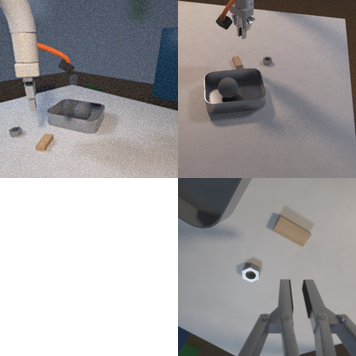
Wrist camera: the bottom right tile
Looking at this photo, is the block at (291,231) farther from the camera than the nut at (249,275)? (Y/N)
N
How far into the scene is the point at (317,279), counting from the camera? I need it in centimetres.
Estimated at 25.6 centimetres.
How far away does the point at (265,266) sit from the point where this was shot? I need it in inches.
9.8 inches or so.
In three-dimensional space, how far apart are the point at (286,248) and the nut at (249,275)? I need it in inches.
I get 3.8 inches.
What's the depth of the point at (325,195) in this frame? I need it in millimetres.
Depth: 168 millimetres.
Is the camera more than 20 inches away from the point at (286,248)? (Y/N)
N
